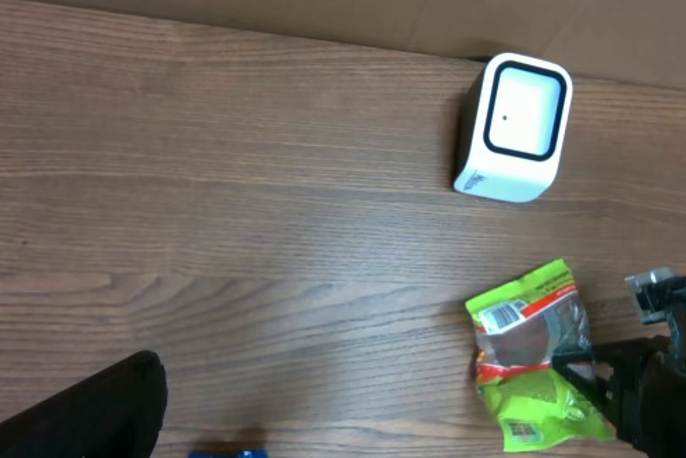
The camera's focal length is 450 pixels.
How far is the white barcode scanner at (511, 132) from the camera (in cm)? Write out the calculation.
Real size ≈ 13.9 cm
Edges: (498, 200), (526, 56)
Size in pixels = √((526 − 498)² + (200 − 56)²) = 147 px
Depth = focal length × real size / size in pixels = 450 × 13.9 / 147 = 42.6 cm
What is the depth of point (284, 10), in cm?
44.1
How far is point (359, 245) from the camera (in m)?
0.432
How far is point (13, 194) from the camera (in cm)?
38.0
